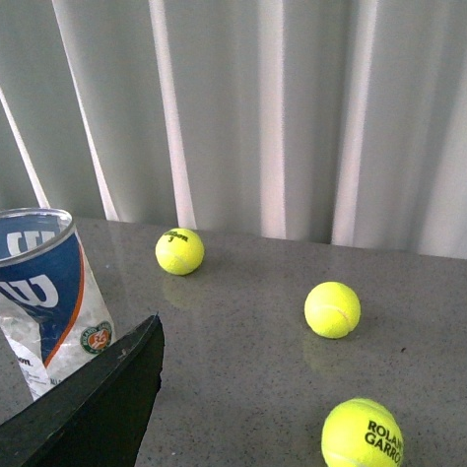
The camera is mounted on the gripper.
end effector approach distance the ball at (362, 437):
0.11 meters
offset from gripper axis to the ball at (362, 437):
Right 0.05 meters and down 0.21 meters
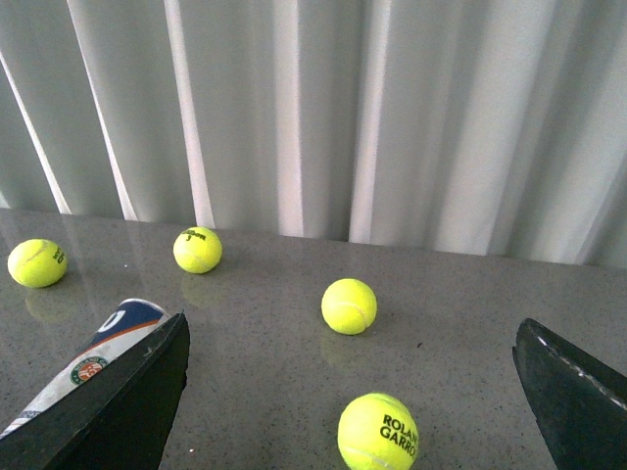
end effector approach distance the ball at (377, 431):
0.11 meters
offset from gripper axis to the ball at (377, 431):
Right 0.04 meters and down 0.21 meters
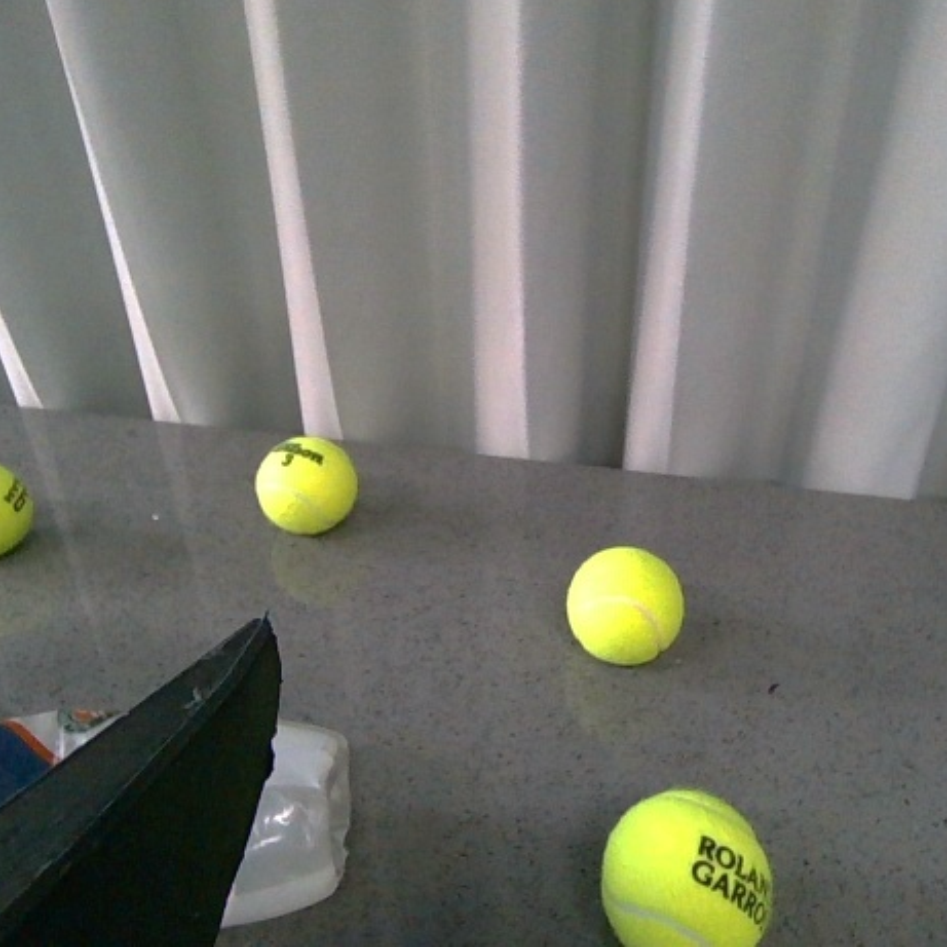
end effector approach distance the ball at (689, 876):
0.11 meters
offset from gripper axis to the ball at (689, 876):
Right 0.05 meters and down 0.21 meters
